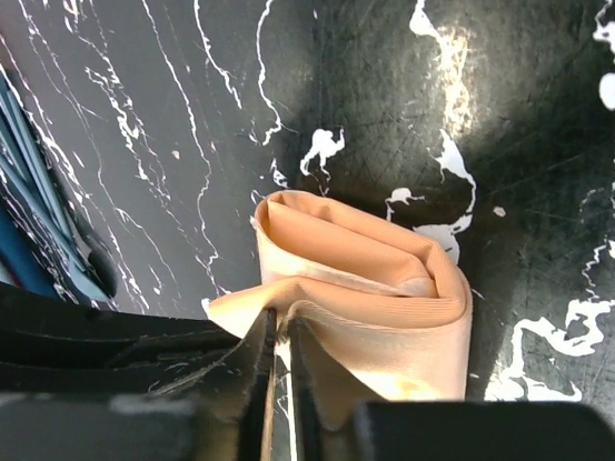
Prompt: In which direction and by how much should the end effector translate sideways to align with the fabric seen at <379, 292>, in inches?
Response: 1.1 in right to line up with the fabric seen at <379, 292>.

